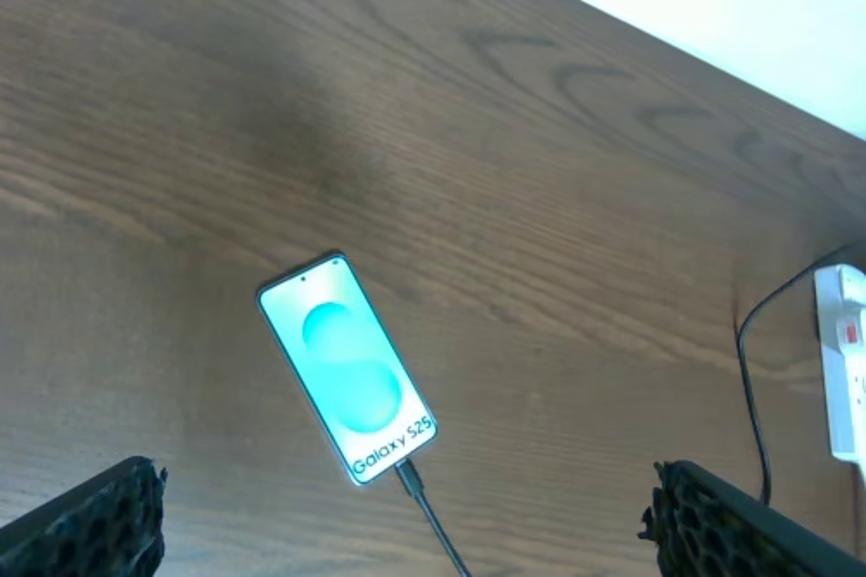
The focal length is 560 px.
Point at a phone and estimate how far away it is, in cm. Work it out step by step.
Location: (377, 420)
Edges: (296, 270), (399, 460)
Apparent size = √((399 - 296)² + (460 - 270)²) = 216 px
Physical size ≈ 14.7 cm
Depth = focal length · physical size / apparent size = 560 · 14.7 / 216 = 38.1 cm
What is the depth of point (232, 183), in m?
0.386
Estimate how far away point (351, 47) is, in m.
0.448
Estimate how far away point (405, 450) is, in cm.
38.5
